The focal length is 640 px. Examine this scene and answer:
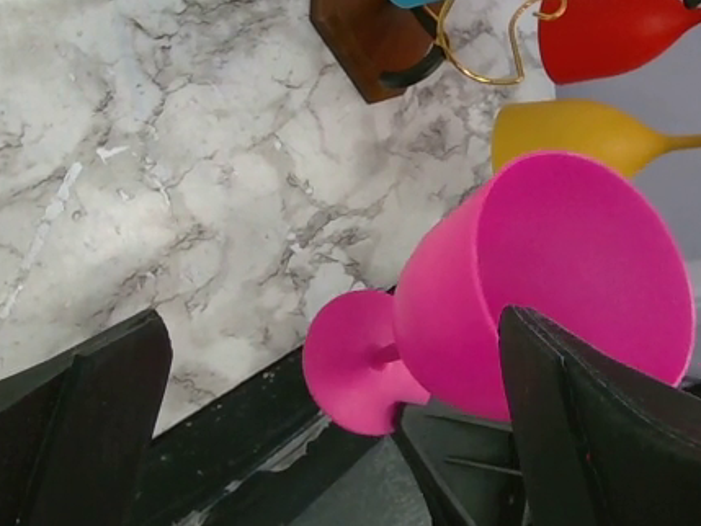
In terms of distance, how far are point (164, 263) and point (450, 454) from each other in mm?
204

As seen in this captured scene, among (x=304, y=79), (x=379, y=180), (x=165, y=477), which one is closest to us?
(x=165, y=477)

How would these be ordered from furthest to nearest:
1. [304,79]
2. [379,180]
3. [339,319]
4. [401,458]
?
1. [401,458]
2. [379,180]
3. [304,79]
4. [339,319]

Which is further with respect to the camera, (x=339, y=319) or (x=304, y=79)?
(x=304, y=79)

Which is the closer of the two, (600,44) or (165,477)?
(165,477)

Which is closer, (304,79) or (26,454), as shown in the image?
(26,454)

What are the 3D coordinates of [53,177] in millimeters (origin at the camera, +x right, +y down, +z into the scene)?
(-158, -46, 340)

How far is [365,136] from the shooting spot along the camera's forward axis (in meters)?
0.530

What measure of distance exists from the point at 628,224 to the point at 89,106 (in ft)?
0.931

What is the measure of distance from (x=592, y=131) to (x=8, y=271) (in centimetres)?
37.1

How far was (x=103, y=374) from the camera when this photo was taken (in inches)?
4.40

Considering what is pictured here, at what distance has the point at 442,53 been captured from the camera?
0.445 metres

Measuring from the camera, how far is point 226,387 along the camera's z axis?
44.3 centimetres

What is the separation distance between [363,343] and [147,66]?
8.15 inches

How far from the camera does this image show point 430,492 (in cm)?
33.7

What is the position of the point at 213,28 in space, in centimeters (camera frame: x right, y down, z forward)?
(-8.8, -15.0, 40.6)

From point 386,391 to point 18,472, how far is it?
0.252m

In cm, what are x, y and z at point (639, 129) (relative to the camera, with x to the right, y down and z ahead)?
(19.7, -9.1, 42.8)

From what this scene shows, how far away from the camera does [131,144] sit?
1.222 ft

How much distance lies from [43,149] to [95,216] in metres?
0.046

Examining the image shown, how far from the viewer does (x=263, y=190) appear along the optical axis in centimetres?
45.2

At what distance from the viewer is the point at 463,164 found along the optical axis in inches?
25.59

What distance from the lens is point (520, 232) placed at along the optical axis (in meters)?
0.234
